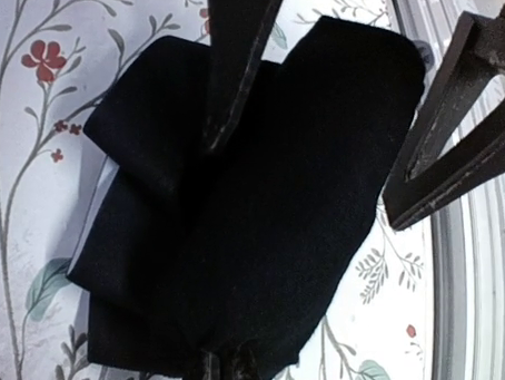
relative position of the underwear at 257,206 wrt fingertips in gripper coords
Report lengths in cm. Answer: right 0.9 centimeters; up 3.8 centimeters; forward 1.8 centimeters
